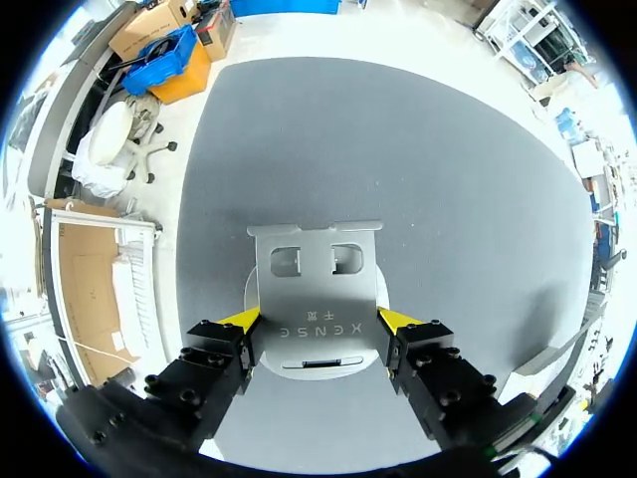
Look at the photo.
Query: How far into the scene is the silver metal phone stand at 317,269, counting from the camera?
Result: about 3.8 inches
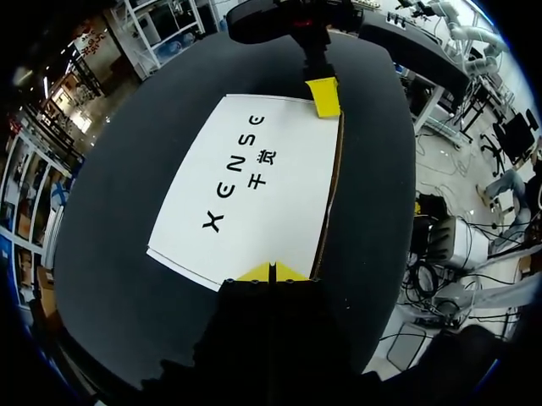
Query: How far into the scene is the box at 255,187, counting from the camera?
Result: about 5.4 inches
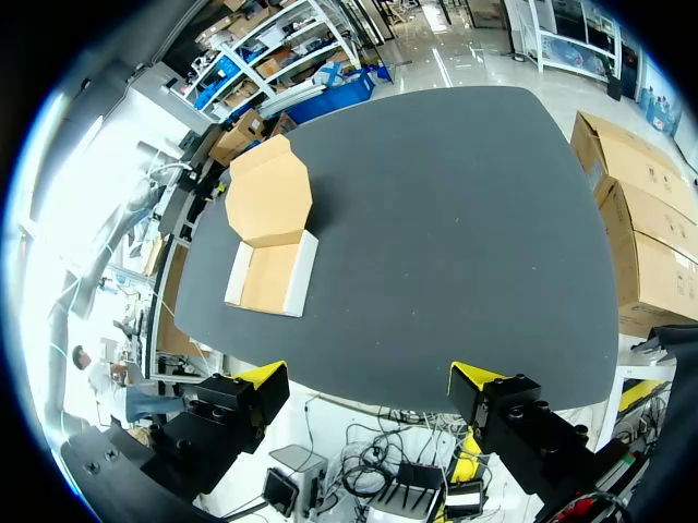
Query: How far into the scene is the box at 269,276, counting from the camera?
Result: about 17.2 inches
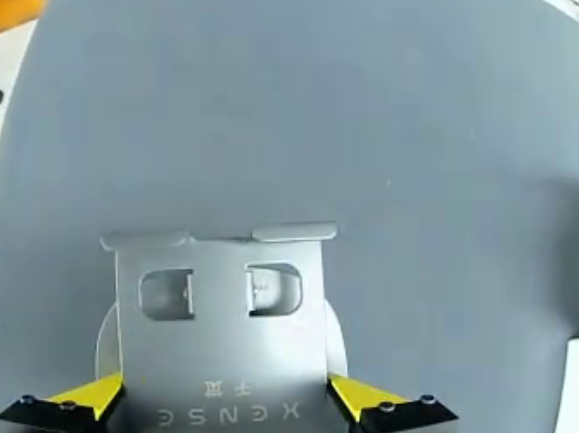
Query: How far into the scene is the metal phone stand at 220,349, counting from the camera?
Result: about 3.6 inches
